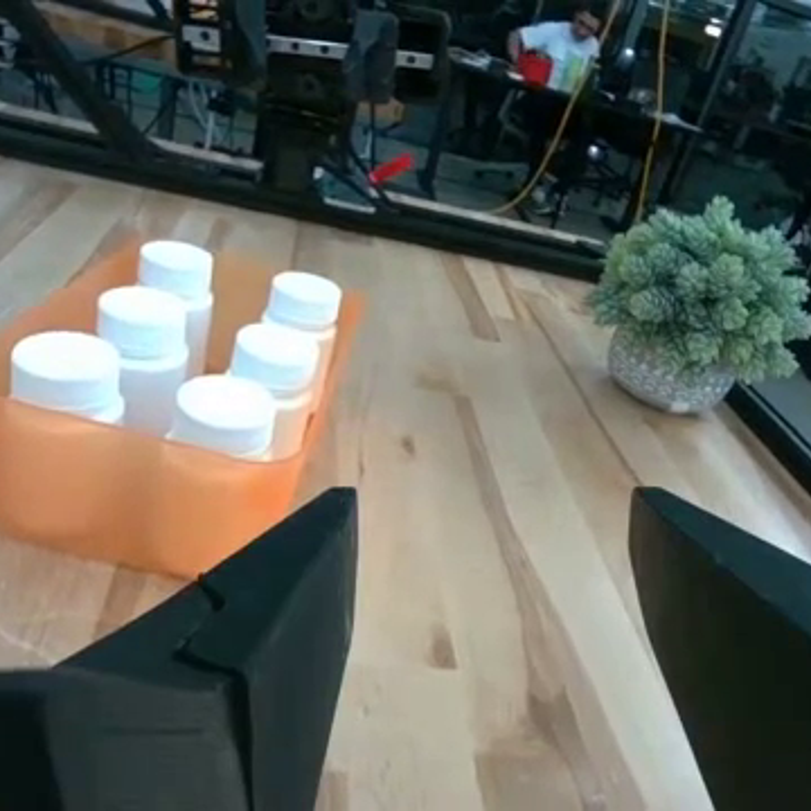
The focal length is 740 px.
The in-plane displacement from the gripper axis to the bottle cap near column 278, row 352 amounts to 0.080 m left and 0.032 m down.
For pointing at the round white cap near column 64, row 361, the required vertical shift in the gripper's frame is down.
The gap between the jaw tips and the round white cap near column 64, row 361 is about 0.222 m.
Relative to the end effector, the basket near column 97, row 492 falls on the left.
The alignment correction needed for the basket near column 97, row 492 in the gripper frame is 0.132 m left and 0.063 m down.
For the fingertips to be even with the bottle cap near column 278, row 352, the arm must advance 0.201 m.
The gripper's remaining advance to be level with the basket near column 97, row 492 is 0.133 m.
